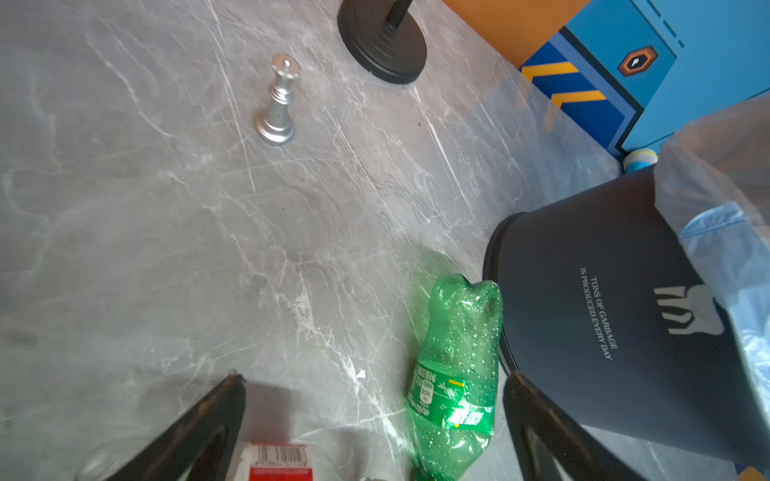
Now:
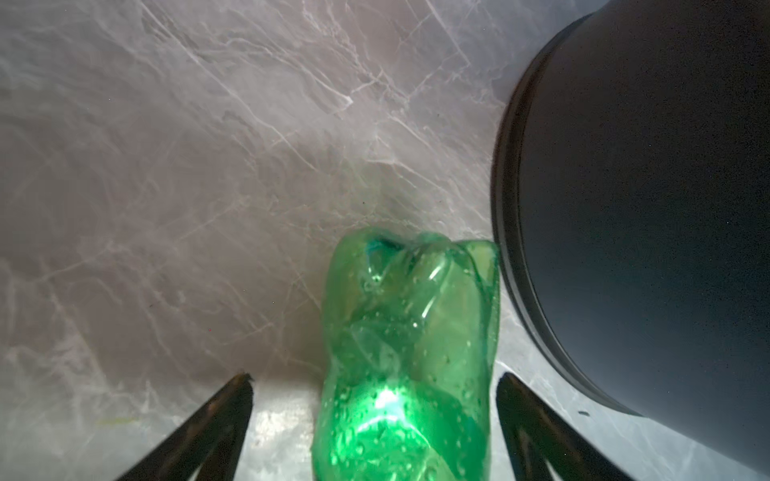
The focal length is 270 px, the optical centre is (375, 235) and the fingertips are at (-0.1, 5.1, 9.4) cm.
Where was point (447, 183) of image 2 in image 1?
[464, 269]
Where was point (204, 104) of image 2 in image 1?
[374, 206]
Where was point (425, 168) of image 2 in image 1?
[456, 259]
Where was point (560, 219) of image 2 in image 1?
[515, 293]
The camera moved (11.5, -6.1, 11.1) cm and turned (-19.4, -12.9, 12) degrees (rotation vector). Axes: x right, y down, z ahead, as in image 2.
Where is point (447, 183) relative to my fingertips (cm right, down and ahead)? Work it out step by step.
In image 1: (464, 269)
Lens distortion: small
Corrected for the turn = (464, 269) rotated by (19.4, 12.9, -12) degrees = (538, 146)
Parallax in x = 538 - 447 = 91 px
Pixels from centre = 538 - 375 = 163 px
Depth = (focal length × move right - pixels from centre × move ahead) / parallax = (270 × 11.5 - 163 × 11.1) / 91 = (3105 - 1809.3) / 91 = 1295.7 / 91 = 14.2 cm
Right of the camera = (x - centre x) × depth / focal length = (447 - 375) × 14.2 / 270 = 3.8 cm
Down from the camera = (y - centre y) × depth / focal length = (183 - 235) × 14.2 / 270 = -2.7 cm
Offset = (right, down, depth) - fingertips = (3.8, -2.7, 14.2) - (-0.1, 5.1, 9.4) = (3.9, -7.8, 4.8) cm
Between the fingers? no
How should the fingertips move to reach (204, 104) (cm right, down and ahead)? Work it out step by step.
In image 1: (374, 206)
Lens distortion: small
Corrected for the turn = (374, 206) rotated by (19.4, 12.9, -12) degrees = (422, 98)
Parallax in x = 422 - 204 = 218 px
Pixels from centre = 422 - 375 = 47 px
Depth = (focal length × move right - pixels from centre × move ahead) / parallax = (270 × 11.5 - 47 × 11.1) / 218 = (3105 - 521.7) / 218 = 2583.3 / 218 = 11.9 cm
Right of the camera ≈ -7.6 cm
Down from the camera ≈ -5.4 cm
Offset = (right, down, depth) - fingertips = (-7.6, -5.4, 11.9) - (-0.1, 5.1, 9.4) = (-7.5, -10.5, 2.5) cm
Between the fingers? no
